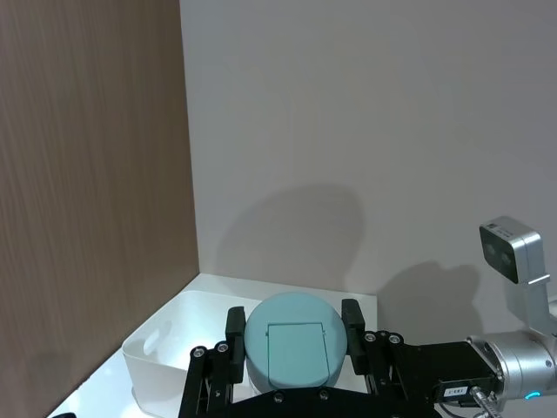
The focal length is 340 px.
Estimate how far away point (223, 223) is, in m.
0.92
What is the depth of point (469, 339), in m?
0.32
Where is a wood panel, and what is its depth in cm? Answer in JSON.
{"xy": [88, 174], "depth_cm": 57.1}
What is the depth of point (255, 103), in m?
0.80
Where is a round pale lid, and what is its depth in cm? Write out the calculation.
Pixel: (293, 344)
Endpoints: (245, 345), (345, 335)
Size in the image = sqrt((345 - 245)^2 + (345 - 335)^2) = 100 px
Physical size ≈ 4.8 cm
Depth = focal length * physical size / size in the image = 340 * 4.8 / 100 = 16.3 cm
